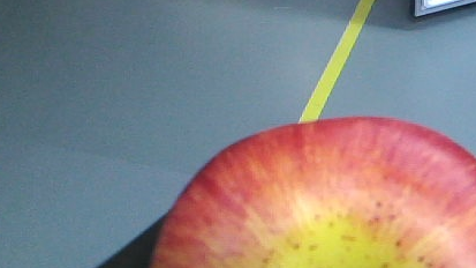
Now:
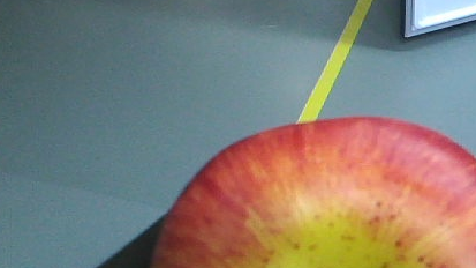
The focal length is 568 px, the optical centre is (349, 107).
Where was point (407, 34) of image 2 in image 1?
[417, 13]
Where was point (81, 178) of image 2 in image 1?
[106, 147]
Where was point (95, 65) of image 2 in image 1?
[115, 43]
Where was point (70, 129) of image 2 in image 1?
[94, 103]
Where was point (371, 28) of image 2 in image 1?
[382, 8]
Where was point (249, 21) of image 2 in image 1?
[263, 3]
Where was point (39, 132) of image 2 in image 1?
[64, 105]
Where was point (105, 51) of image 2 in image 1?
[124, 30]
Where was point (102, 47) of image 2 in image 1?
[121, 27]
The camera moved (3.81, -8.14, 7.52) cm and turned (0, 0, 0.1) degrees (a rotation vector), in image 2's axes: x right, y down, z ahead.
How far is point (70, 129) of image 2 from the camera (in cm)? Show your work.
Same point in image 1: (94, 103)
Lens distortion: small
With the camera's turn undone = (94, 103) rotated by (0, 0, -0.1) degrees = (94, 103)
Disparity in y = 103 - 129 = -26 px
Pixels from centre = 103 - 107 = -4 px
Depth = (focal length × move down - pixels from centre × move ahead) / disparity = (568 × (-8.14) - (-4) × 7.52) / (-26) = (-4623.52 - (-30.08)) / (-26) = -4593.44 / (-26) = 176.7 cm
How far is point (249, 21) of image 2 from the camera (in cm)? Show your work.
Same point in image 1: (263, 3)
Lens distortion: small
With the camera's turn undone = (263, 3) rotated by (0, 0, -0.1) degrees = (263, 3)
Disparity in y = 3 - 21 = -18 px
Pixels from centre = 3 - 107 = -104 px
Depth = (focal length × move down - pixels from centre × move ahead) / disparity = (568 × (-8.14) - (-104) × 7.52) / (-18) = (-4623.52 - (-782.08)) / (-18) = -3841.44 / (-18) = 213.4 cm
